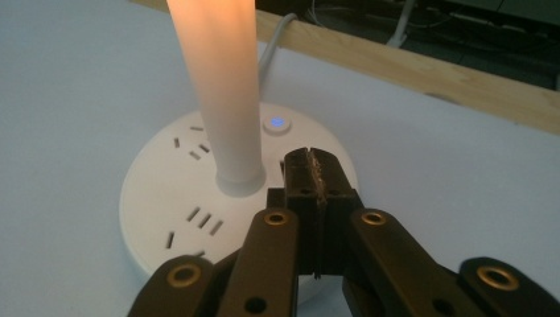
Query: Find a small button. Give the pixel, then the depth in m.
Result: (276, 123), 0.16m
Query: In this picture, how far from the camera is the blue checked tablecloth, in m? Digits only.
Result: not visible
